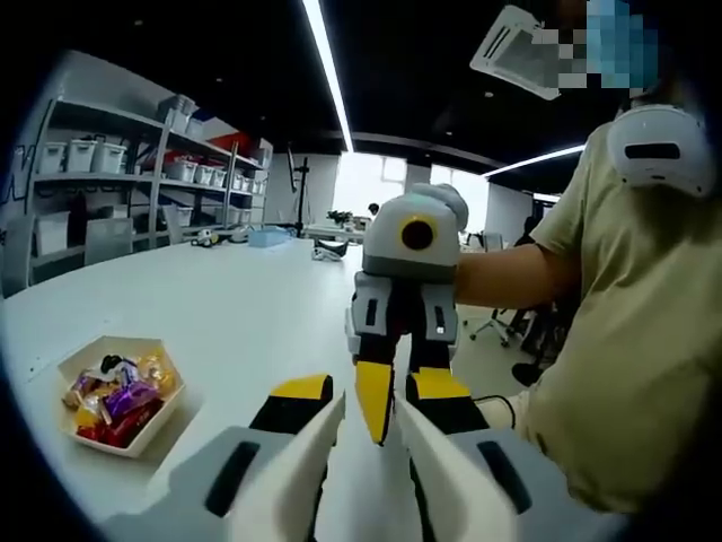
distance from camera to the surface at <551, 280>:
0.3 m
Euclidean the surface at <322, 260>–the surface at <551, 280>:
0.9 m
the surface at <236, 145> depth:
2.8 m
